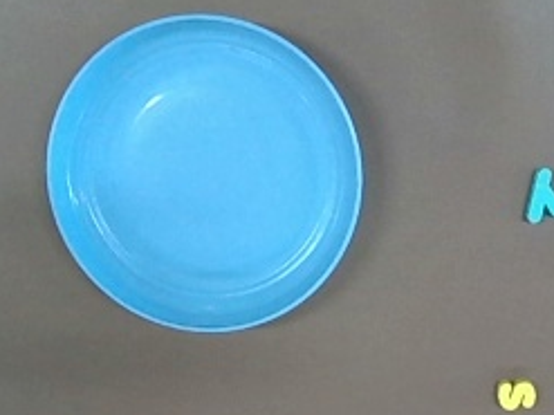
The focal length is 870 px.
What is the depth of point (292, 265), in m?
0.567
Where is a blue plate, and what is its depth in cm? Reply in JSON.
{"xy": [205, 153], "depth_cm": 55.7}
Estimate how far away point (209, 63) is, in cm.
54.2
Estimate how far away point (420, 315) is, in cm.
58.1
